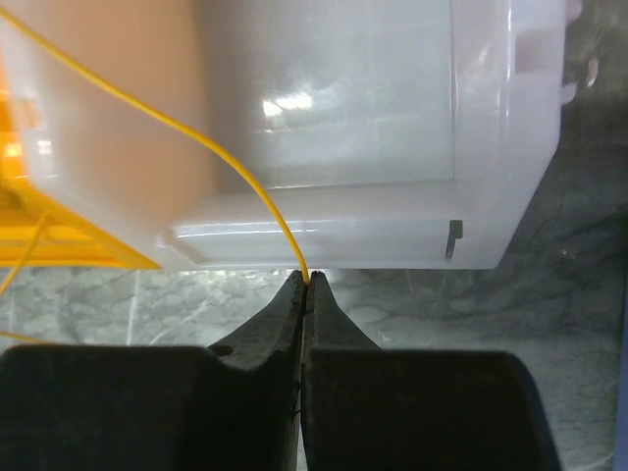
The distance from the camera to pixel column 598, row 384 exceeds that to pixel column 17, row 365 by 12.0 centimetres.
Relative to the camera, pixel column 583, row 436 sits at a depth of 16.0 centimetres.
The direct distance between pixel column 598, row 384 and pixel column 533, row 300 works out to 4.4 centimetres.
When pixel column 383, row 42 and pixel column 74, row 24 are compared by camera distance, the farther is pixel column 383, row 42.
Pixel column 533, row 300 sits 15.2 centimetres from the camera.
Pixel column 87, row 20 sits 10.3 centimetres from the camera.
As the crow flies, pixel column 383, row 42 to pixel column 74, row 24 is 9.8 centimetres.
